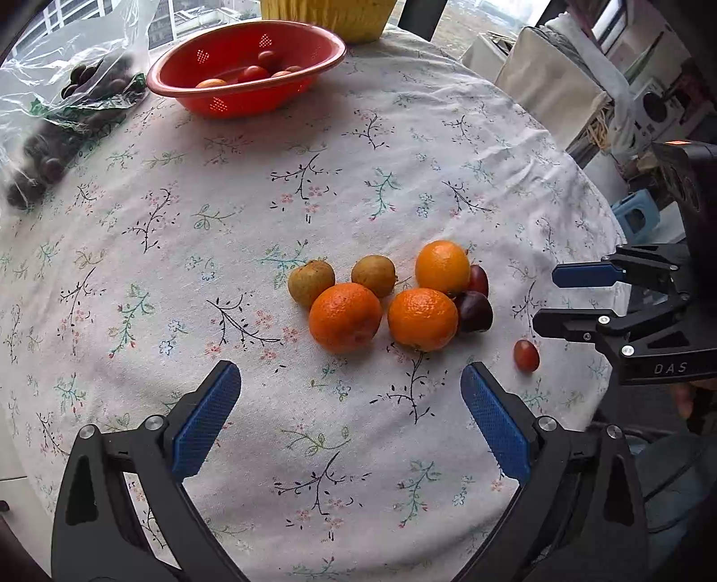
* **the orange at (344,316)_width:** 3.8 cm
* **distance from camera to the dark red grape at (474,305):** 15.9 cm
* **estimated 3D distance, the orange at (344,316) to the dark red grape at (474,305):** 8.4 cm
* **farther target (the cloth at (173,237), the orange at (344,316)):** The cloth
